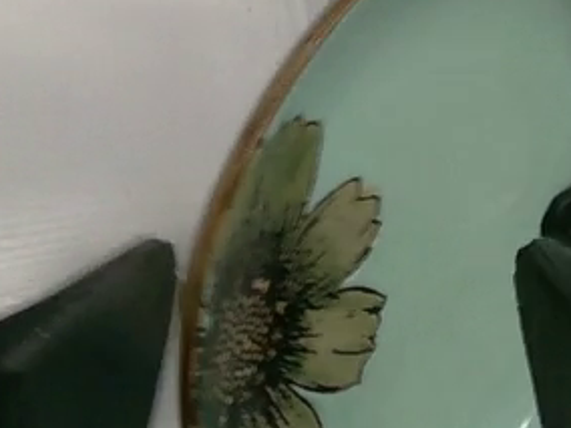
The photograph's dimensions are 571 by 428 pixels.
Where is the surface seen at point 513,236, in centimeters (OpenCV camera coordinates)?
(7.2, 0.7, 24.4)

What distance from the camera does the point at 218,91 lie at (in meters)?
0.450

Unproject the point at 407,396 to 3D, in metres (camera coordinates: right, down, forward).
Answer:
(0.035, 0.052, 0.225)

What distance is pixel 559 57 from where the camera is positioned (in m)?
0.225

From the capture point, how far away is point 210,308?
5.85 inches

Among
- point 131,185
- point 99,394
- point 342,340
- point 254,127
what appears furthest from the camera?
point 131,185

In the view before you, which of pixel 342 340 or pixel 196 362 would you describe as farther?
pixel 342 340

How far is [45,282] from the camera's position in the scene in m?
0.352

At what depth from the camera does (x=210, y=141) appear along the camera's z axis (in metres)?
0.436

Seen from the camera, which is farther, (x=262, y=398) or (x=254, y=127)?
(x=262, y=398)

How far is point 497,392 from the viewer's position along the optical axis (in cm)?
25.2

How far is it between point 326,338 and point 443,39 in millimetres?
78

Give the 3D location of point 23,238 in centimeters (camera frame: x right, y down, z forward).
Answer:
(-11.1, 1.0, 35.0)

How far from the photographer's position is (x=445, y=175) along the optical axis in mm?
210

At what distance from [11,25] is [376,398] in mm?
259

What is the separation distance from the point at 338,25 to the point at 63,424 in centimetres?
8.9

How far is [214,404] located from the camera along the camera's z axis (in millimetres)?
156

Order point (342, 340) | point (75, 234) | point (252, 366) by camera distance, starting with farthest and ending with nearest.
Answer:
point (75, 234), point (342, 340), point (252, 366)

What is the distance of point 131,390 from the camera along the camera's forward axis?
124mm

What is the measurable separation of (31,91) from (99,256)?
0.268ft

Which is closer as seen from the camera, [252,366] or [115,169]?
[252,366]

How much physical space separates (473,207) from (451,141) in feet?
0.087

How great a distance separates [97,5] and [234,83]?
8.9cm
